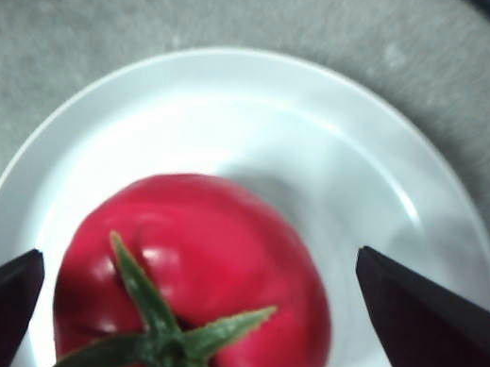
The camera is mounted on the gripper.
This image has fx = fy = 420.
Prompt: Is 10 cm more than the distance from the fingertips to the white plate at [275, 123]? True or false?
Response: True.

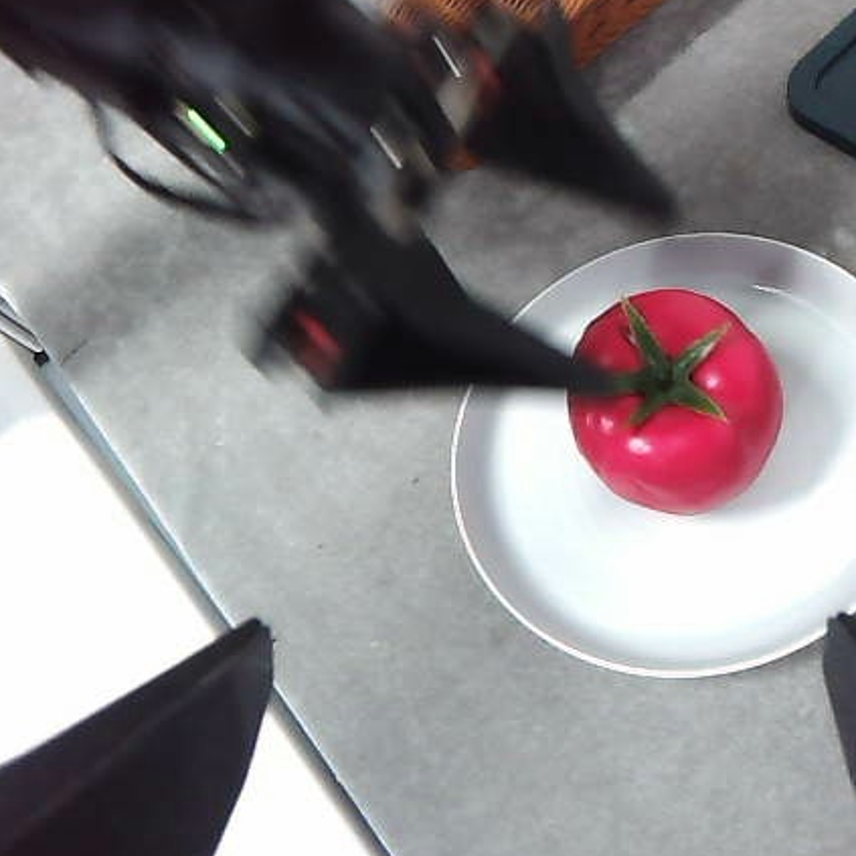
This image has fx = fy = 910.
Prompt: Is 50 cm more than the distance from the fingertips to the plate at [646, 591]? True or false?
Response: True.

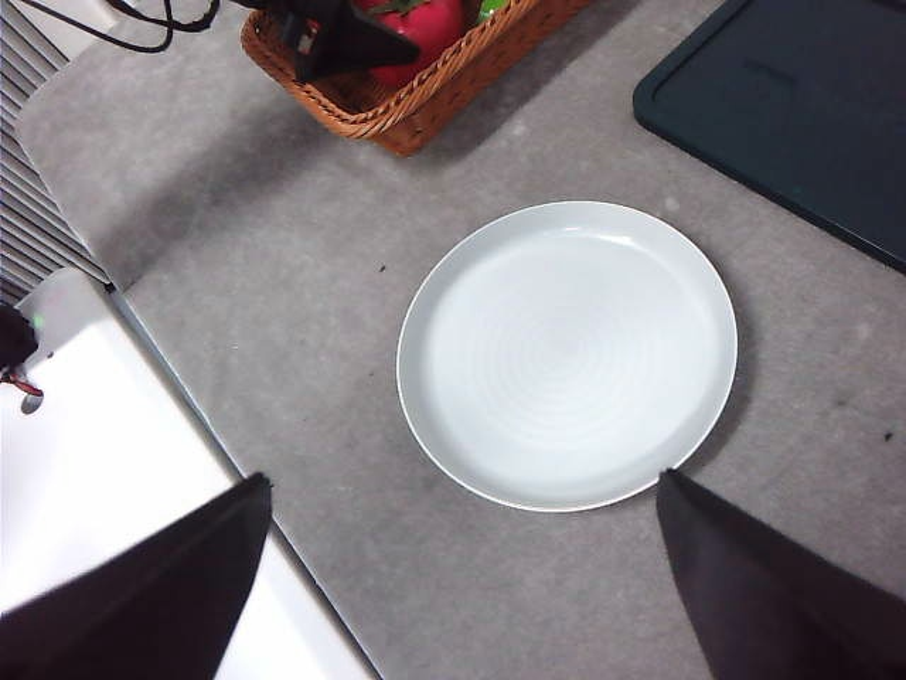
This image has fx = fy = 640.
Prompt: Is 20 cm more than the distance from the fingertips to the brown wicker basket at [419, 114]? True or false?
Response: False.

